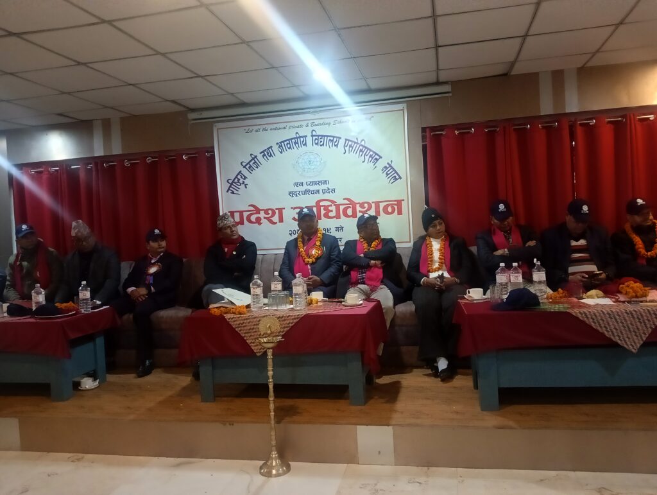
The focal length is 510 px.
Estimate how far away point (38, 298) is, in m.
3.906
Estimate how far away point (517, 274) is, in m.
3.341
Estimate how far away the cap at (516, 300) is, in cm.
310.9
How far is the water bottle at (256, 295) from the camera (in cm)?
364.2
